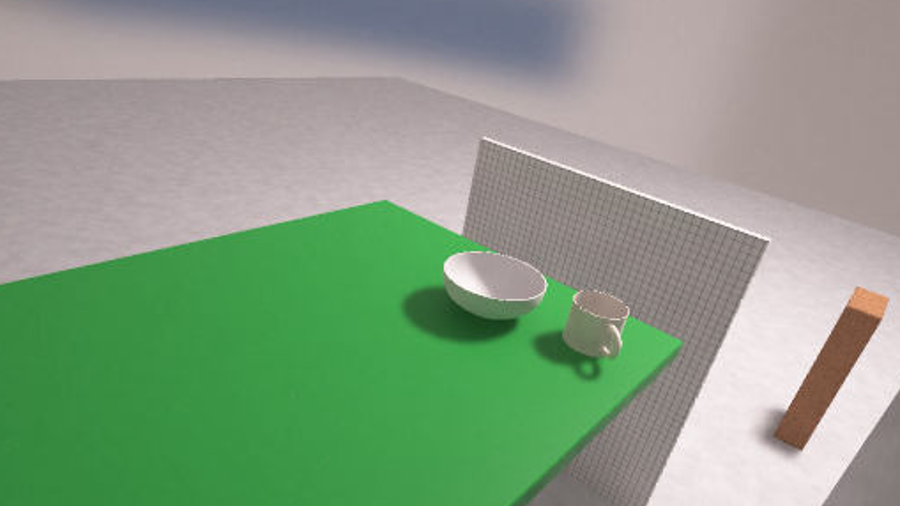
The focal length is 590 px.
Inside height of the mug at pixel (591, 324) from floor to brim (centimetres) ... 6.1 centimetres
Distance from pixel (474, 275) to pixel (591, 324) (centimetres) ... 21.8 centimetres
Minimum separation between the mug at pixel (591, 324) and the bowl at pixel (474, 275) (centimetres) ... 4.1 centimetres
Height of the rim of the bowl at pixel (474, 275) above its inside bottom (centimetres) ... 5.6 centimetres
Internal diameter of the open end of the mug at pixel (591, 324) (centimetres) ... 7.8 centimetres
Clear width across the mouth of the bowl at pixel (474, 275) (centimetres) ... 15.2 centimetres
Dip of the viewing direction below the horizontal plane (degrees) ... 24°
